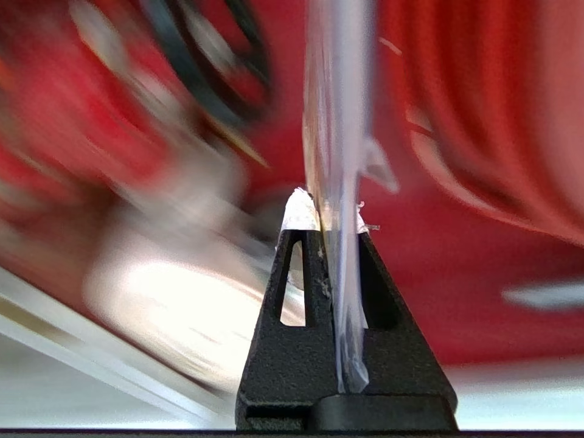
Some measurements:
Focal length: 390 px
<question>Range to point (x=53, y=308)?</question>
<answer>37.1 centimetres</answer>
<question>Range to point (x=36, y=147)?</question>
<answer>26.2 centimetres</answer>
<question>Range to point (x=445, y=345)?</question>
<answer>49.6 centimetres</answer>
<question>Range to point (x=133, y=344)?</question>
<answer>44.6 centimetres</answer>
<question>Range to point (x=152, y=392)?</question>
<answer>48.2 centimetres</answer>
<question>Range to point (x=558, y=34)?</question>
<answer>17.2 centimetres</answer>
